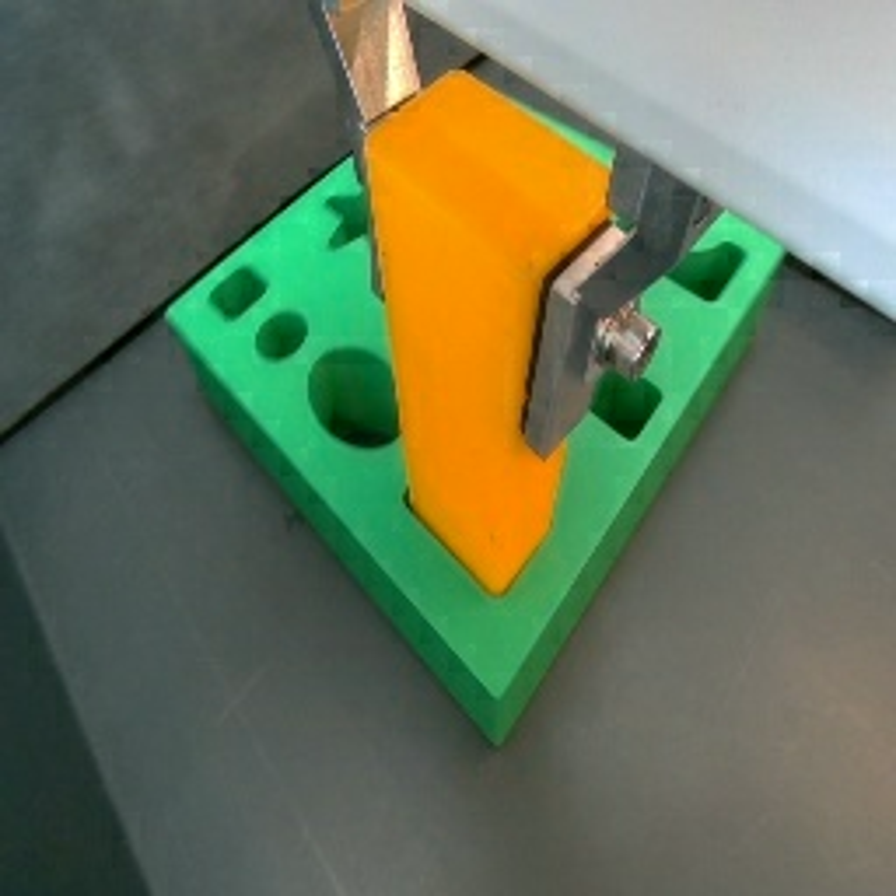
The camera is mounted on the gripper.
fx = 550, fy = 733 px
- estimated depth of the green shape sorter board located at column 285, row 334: 28.8 cm
